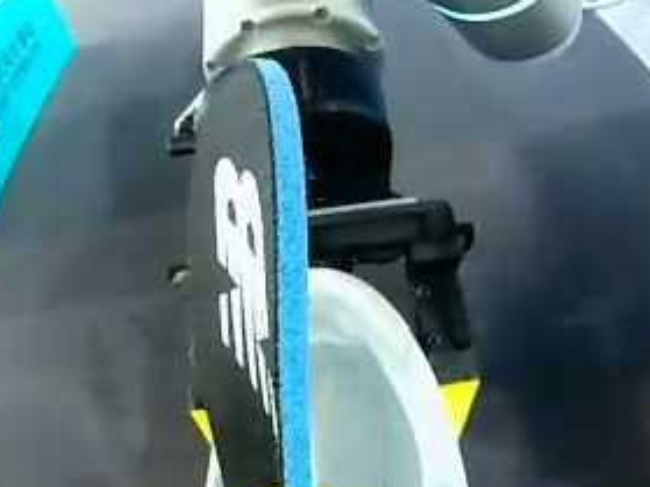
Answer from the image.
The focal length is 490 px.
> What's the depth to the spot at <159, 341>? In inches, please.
It's 11.0in away.
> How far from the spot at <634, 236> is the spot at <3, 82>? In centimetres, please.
Somewhere around 57.0cm.
